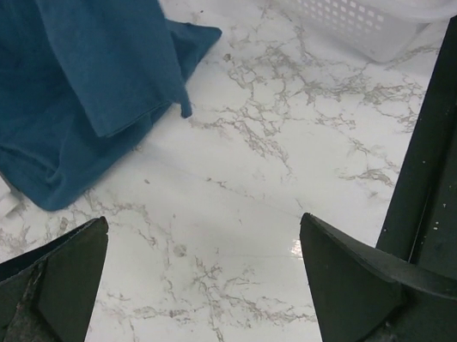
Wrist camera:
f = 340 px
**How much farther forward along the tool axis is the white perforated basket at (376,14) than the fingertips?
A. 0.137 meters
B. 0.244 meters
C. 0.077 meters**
B.

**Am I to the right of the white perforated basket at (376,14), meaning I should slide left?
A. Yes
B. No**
B.

